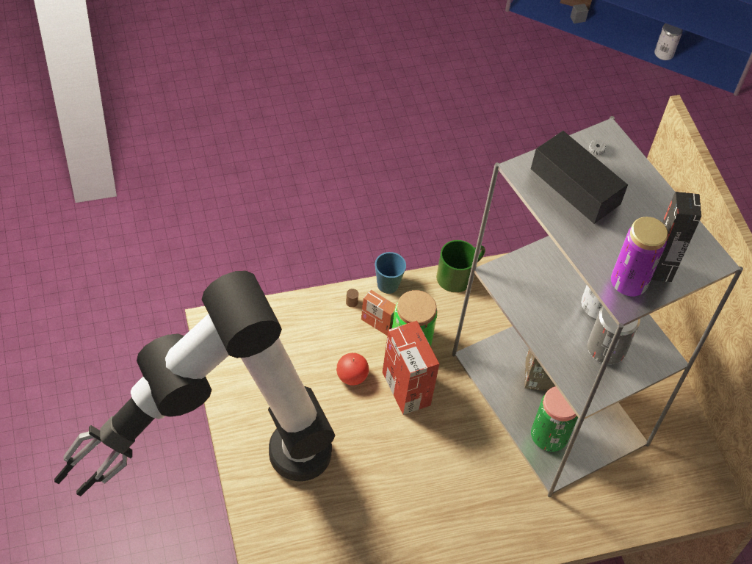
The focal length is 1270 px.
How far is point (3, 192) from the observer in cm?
382.5

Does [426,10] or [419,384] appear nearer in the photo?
[419,384]

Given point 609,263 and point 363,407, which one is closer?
point 609,263

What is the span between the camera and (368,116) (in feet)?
13.442

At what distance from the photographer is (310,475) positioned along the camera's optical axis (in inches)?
98.59

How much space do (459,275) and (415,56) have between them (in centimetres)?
168.8

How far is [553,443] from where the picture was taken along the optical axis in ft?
8.378

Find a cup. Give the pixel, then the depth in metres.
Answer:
(389, 272), 2.802 metres

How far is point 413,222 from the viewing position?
3867mm

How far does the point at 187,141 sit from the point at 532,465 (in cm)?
186.9

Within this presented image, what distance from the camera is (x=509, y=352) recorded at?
2716mm

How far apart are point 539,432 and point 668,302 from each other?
581 mm

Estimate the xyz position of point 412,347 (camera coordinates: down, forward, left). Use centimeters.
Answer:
(13.0, 251.7, -7.2)

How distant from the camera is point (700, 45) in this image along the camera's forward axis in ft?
14.361

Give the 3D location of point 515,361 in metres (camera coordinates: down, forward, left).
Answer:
(0.169, 2.704, -0.296)

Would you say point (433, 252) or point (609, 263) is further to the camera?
point (433, 252)

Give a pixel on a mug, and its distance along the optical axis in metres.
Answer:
(456, 265), 2.841 metres

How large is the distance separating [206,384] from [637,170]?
826 millimetres

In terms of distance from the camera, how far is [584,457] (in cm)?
258.5
